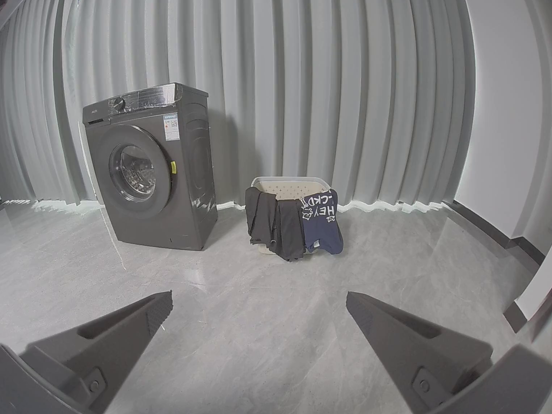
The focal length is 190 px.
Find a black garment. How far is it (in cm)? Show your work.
Location: (260, 204)
Edge pixels: (259, 243), (261, 191)
Span in the image = sqrt((261 - 259)^2 + (243 - 191)^2) = 52 px
Physical span: about 23.9 cm
Depth = focal length * physical span / span in the image = 190 * 23.9 / 52 = 87.3 cm
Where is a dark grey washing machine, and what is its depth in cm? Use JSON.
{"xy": [150, 148], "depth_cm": 73.2}
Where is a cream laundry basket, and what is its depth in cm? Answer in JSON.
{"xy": [285, 187], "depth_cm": 105.4}
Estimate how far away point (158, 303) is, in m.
0.088
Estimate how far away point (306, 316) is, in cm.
62.7
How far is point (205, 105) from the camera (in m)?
0.980
